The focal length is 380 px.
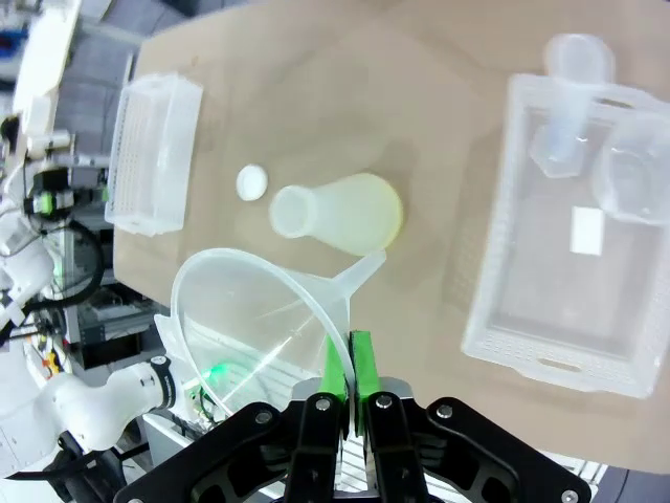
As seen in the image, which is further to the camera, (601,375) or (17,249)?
(17,249)

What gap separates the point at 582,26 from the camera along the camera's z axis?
0.326 meters

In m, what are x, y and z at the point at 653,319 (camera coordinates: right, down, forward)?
(0.360, 0.069, 0.320)

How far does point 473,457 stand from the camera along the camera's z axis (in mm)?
83

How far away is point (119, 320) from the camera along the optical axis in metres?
1.808

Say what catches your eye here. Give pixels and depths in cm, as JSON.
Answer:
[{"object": "flask", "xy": [336, 215], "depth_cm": 36.6}, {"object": "funnel", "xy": [261, 325], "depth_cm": 17.6}]

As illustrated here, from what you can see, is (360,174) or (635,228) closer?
(635,228)

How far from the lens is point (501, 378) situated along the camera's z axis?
0.418m

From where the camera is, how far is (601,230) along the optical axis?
0.350 meters

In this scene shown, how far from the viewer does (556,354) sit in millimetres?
367

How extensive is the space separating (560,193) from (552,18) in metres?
0.222

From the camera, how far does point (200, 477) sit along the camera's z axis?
0.075 meters

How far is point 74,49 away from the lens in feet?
9.141

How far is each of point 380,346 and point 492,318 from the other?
155 millimetres

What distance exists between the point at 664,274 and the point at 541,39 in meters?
0.309

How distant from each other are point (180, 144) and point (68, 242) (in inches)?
50.32

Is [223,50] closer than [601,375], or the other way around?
[601,375]

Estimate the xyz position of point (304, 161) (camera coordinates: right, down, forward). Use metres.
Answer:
(-0.048, -0.138, 0.534)
